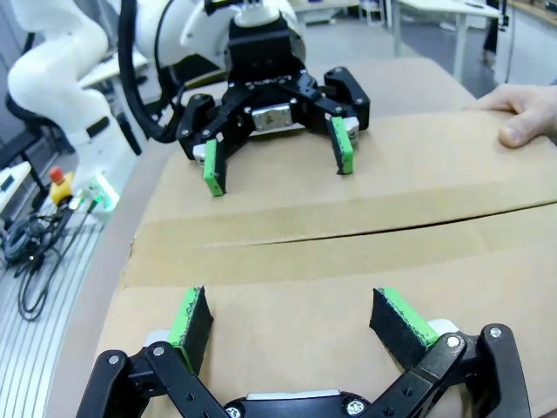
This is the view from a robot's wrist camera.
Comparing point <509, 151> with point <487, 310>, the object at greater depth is point <509, 151>.
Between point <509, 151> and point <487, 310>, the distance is 15.1 centimetres.
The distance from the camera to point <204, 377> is 12.0 centimetres.
